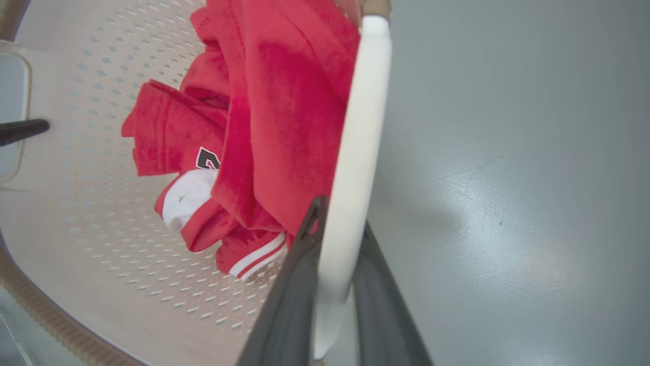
Q1. Depth estimate for pixel <566, 55>, please.
Options: 17.4 cm | 8.0 cm
A1. 17.4 cm

Q2. What's the spatial distance between pixel <549, 265> and pixel <483, 16>?
Options: 30.0 cm | 66.6 cm | 44.7 cm | 20.2 cm
A2. 20.2 cm

Q3. What is the distance between the camera and pixel <593, 142>?
Options: 31.8 cm | 17.1 cm
A3. 17.1 cm

